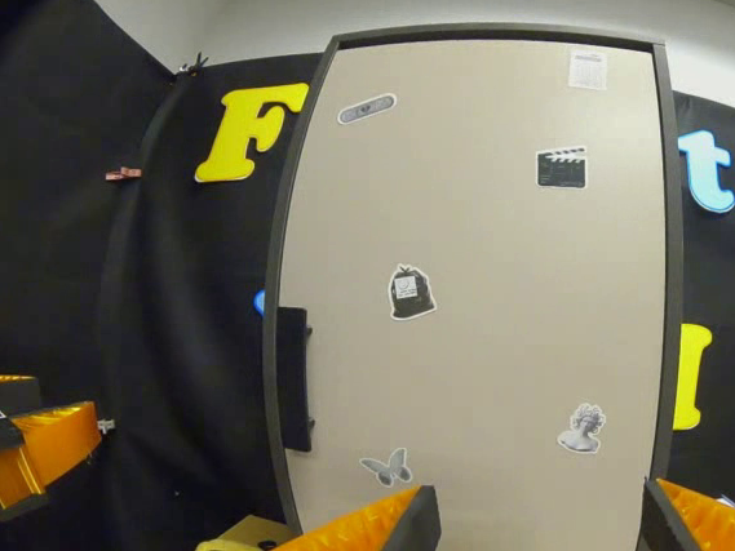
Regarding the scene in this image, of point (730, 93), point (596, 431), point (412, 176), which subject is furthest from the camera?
point (730, 93)

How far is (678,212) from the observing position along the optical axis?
0.841ft

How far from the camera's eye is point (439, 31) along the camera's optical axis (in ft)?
1.130

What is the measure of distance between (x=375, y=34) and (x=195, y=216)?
31.05 inches

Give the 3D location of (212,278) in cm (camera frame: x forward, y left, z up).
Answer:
(97.8, 38.9, -0.1)

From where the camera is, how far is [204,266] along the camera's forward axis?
98.5 cm

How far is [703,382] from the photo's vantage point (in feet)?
2.476

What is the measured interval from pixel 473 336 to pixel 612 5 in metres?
1.439

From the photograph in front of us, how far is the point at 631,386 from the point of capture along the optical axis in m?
0.260

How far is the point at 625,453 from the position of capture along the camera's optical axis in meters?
0.254

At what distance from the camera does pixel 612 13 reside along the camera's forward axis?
950mm

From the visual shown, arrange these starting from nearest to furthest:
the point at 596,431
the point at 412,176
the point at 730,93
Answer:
the point at 596,431 < the point at 412,176 < the point at 730,93

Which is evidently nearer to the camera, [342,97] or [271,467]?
[342,97]

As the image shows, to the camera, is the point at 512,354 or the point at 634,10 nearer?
the point at 512,354

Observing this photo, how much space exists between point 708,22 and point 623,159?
148.4 centimetres

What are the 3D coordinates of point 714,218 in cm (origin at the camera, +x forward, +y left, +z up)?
(78.3, -87.2, 19.4)

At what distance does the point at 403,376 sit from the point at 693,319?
893 millimetres

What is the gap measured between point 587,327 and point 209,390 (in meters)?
0.915

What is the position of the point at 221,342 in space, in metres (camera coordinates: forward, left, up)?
(0.954, 0.364, -0.167)

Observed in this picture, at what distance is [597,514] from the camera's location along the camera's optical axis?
0.840ft

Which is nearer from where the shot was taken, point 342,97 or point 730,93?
point 342,97

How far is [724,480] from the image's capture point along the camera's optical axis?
68.6 centimetres

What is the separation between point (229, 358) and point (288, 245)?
2.274ft
